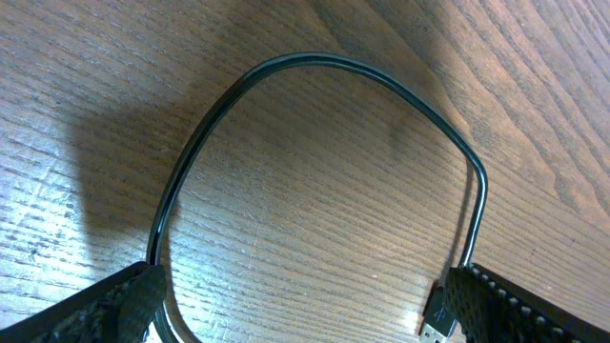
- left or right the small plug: right
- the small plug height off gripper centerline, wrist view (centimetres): down 7.2
